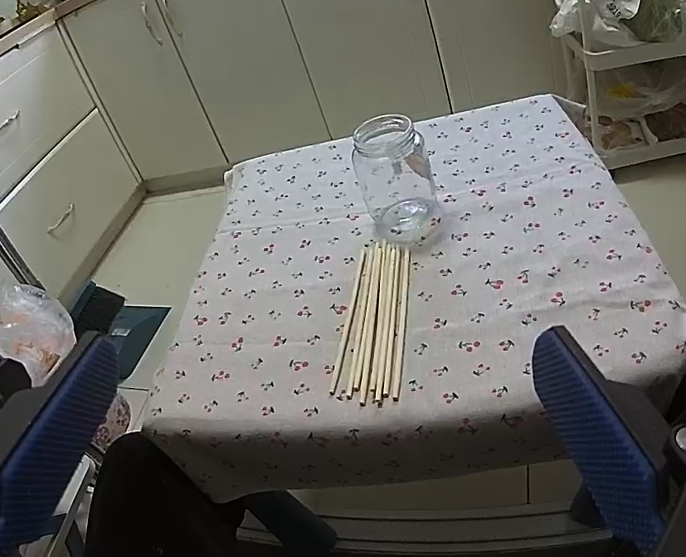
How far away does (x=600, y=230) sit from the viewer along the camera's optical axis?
479 millimetres

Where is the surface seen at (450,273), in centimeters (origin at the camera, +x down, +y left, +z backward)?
(-0.3, -11.0, -51.3)

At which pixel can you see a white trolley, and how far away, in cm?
(638,37), 89.7 cm

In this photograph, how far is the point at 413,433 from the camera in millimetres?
401

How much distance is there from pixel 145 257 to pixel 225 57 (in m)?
0.660

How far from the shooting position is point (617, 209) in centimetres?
49.0

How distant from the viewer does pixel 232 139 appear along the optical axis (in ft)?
5.130

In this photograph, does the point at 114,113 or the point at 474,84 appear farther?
the point at 114,113

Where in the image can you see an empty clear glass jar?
(396, 176)

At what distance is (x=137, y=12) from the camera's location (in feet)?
4.157

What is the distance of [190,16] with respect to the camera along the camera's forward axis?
4.155ft

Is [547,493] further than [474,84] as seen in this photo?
No

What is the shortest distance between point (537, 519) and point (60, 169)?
1507mm

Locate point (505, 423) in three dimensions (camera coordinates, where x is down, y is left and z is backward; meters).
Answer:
(0.118, -0.128, -0.382)

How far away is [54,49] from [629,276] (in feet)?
5.355

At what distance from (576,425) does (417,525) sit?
73.8 centimetres

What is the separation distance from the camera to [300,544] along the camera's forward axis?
0.718 m

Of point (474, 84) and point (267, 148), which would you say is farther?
point (267, 148)

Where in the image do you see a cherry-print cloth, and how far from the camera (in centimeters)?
(530, 237), 51.0 centimeters

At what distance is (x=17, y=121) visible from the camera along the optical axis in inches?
46.72
